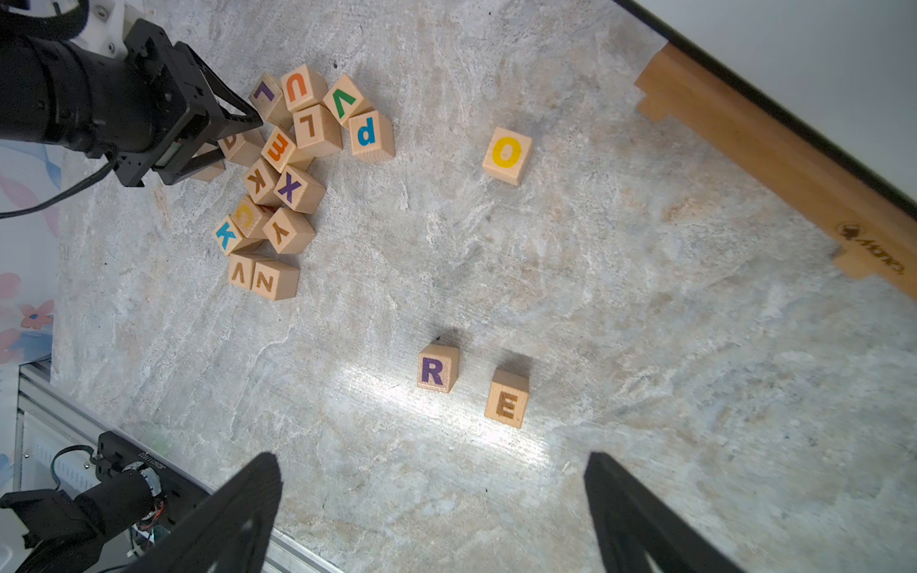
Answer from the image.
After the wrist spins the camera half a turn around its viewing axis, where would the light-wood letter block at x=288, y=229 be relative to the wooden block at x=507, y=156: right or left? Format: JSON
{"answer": "right"}

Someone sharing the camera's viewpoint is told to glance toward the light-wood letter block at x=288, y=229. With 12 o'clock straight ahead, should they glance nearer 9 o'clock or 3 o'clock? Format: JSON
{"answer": "9 o'clock"}

